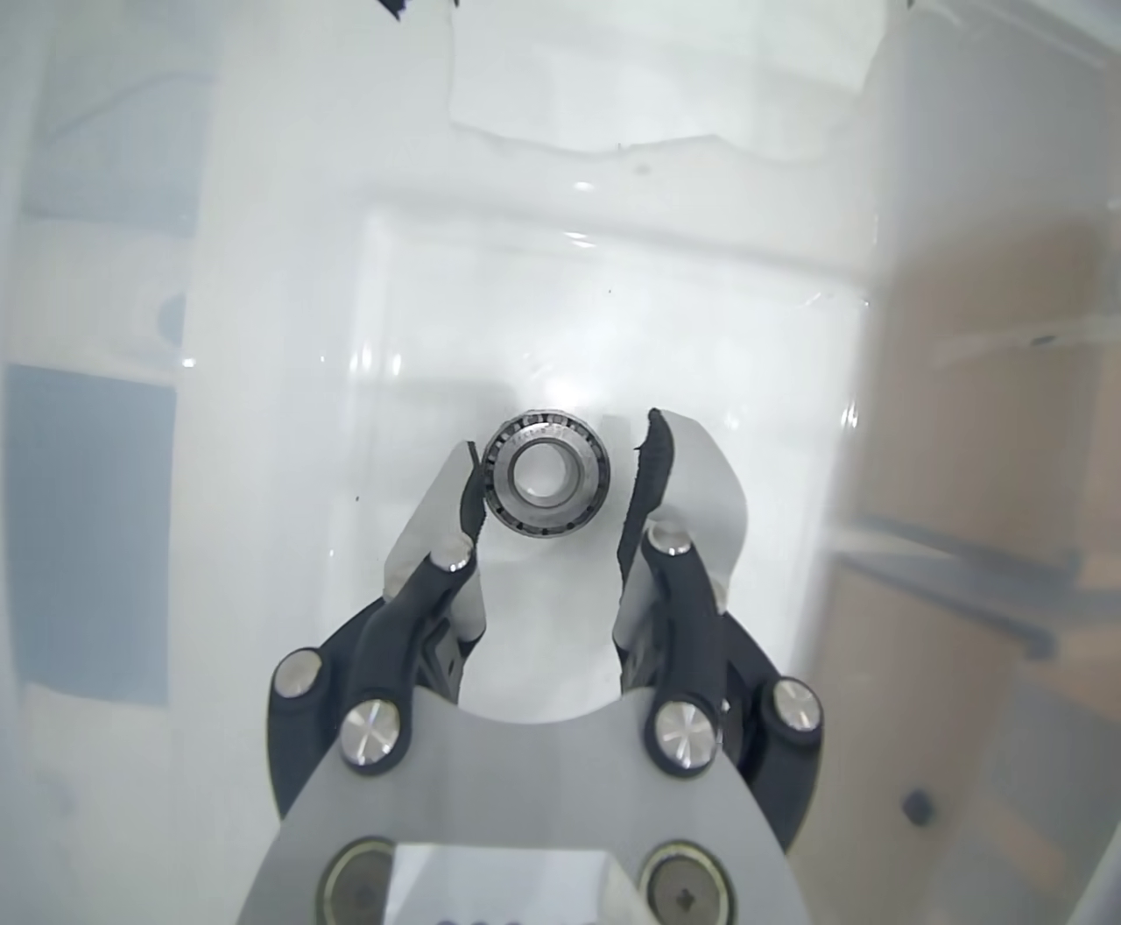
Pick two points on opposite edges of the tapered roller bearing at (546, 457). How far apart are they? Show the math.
Real span ≈ 3.9 cm
Opposite edges: (544, 411), (550, 537)
Apparent span = √((550 - 544)² + (537 - 411)²) = 126 px
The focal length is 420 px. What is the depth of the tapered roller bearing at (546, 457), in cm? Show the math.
Distance = focal length × real span / apparent span = 420 × 3.9 / 126 = 13.0 cm
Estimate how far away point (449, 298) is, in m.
0.13
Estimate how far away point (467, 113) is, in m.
0.13
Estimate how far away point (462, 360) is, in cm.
13.3
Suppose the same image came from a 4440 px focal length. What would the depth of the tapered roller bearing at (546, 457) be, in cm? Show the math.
Distance = focal length × real span / apparent span = 4440 × 3.9 / 126 = 137.4 cm
